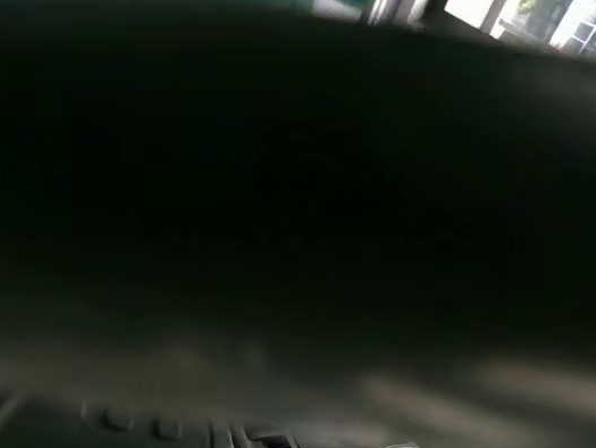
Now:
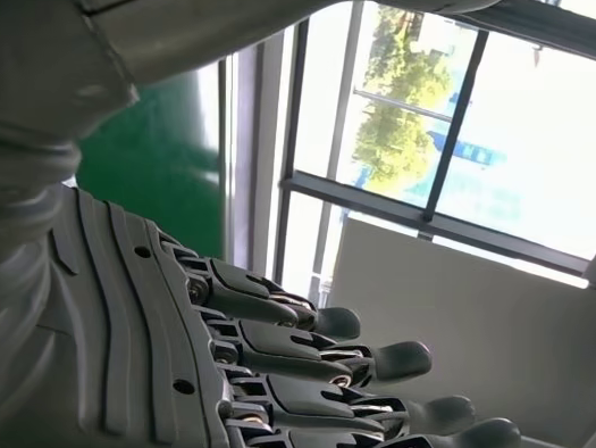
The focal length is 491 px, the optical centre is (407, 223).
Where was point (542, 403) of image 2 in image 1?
out of view
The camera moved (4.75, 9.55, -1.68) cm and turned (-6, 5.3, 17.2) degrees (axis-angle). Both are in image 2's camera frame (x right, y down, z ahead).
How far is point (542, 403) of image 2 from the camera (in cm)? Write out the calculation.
Match in image 1: out of view, so can't triangulate
Depth by eye ≈ 399.7 cm
